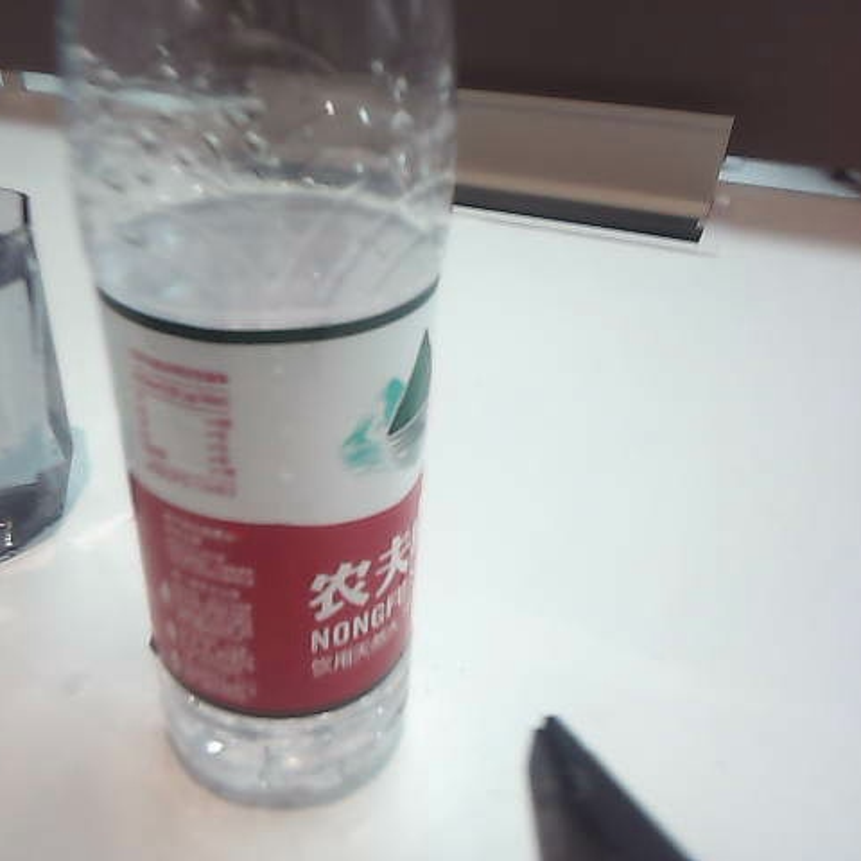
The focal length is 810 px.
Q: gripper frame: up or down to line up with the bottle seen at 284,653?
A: down
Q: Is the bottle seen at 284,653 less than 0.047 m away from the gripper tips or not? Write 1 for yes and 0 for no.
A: 0
